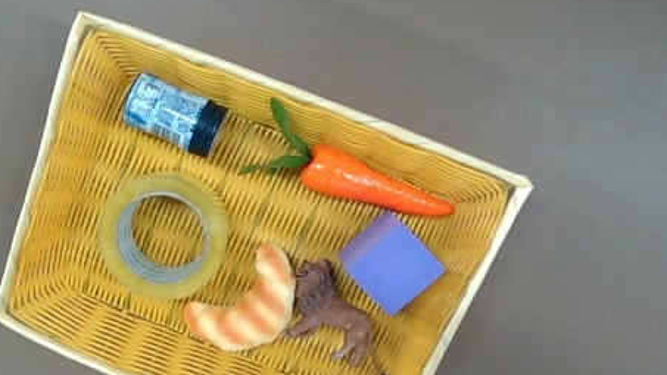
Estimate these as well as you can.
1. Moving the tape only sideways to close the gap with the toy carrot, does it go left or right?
right
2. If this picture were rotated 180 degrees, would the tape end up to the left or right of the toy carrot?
right
